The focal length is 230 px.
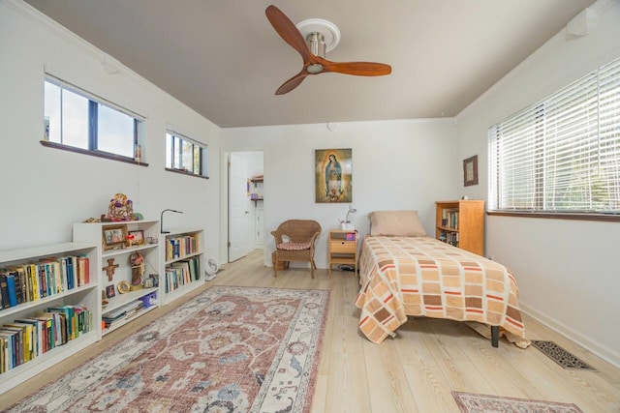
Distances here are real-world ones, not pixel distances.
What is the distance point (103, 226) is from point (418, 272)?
2.75m

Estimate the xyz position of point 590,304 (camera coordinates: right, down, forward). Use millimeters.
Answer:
(2027, 707, 1681)

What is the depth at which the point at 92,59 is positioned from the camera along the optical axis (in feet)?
6.84

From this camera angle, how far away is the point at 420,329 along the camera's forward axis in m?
2.02

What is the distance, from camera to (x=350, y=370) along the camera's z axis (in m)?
1.49

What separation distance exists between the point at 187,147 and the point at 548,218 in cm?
435

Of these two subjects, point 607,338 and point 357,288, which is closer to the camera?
point 607,338

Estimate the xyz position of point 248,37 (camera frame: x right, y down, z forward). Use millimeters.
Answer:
(-503, -1387, 1903)

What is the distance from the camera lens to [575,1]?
5.19ft

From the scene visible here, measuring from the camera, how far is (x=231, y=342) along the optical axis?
1796 millimetres

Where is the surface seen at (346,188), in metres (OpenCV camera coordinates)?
(0.61, -0.31, 3.90)

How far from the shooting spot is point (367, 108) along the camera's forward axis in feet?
11.0

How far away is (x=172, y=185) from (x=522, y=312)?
13.9ft

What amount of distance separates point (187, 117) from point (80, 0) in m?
1.82

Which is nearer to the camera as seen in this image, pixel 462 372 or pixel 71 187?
pixel 462 372

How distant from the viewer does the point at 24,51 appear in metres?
1.65

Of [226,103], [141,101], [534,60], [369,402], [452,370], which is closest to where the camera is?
[369,402]

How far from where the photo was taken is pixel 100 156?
2.14 meters

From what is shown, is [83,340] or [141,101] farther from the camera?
[141,101]

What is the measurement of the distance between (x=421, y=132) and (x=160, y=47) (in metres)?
3.60

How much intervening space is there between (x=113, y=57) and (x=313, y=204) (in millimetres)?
2970

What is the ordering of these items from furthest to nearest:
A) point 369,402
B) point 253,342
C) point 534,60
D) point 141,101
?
point 141,101 → point 534,60 → point 253,342 → point 369,402

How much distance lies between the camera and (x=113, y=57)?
2.20 metres
